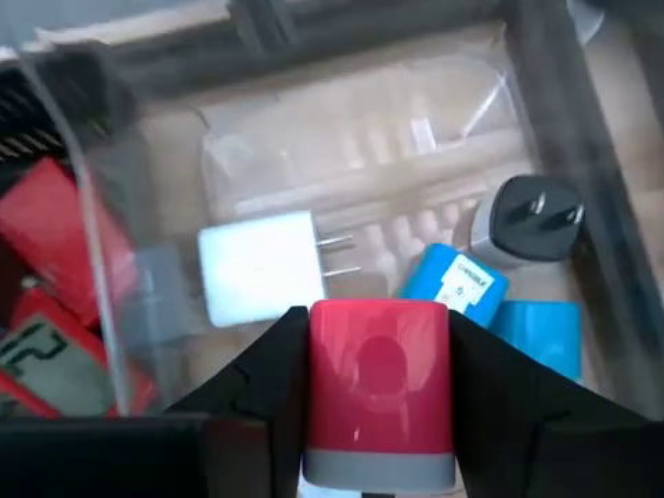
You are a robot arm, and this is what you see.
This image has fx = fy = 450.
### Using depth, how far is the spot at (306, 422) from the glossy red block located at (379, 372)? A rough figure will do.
17 millimetres

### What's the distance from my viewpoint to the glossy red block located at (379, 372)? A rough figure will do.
82 millimetres

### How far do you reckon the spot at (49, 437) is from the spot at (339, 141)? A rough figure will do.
185 millimetres

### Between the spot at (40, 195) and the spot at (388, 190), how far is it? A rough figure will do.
144 millimetres

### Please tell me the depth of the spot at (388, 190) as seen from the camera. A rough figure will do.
204 millimetres

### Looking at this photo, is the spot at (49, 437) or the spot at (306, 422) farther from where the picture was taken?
the spot at (306, 422)

